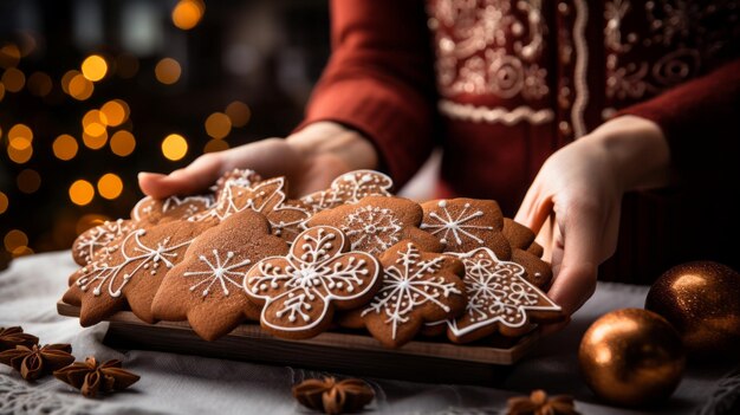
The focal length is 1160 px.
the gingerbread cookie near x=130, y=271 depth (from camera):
33.6 inches.
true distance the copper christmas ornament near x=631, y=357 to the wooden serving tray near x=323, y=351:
8.1 inches.
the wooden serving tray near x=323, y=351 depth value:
31.2 inches.
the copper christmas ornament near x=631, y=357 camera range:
28.7 inches.
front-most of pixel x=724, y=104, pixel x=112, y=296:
Pixel x=112, y=296.
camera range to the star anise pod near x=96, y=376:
30.7 inches.
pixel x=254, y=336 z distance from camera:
31.3 inches.
